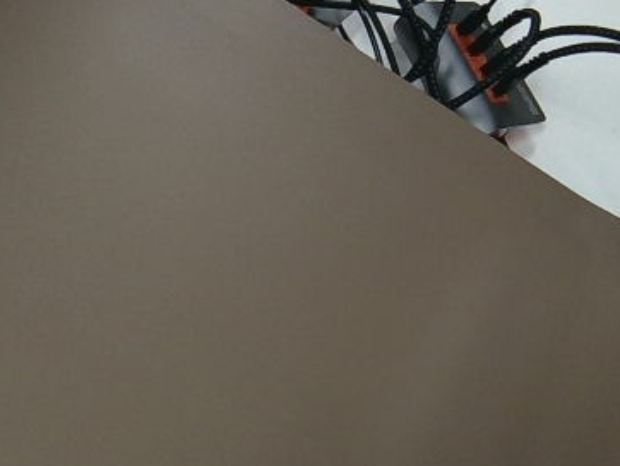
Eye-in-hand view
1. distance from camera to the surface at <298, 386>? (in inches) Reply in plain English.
13.2 in.
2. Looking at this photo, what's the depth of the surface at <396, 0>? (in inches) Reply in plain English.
The surface at <396, 0> sits about 20.0 in away.
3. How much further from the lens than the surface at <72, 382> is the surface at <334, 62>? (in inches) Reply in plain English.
About 3.8 in further away.
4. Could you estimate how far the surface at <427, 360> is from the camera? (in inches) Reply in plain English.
14.1 in or so.
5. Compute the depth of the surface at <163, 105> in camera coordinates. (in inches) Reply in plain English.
It's roughly 14.3 in from the lens.
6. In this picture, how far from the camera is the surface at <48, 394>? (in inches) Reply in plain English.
It's 11.9 in away.
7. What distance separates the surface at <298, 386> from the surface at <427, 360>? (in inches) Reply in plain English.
The distance is about 2.4 in.
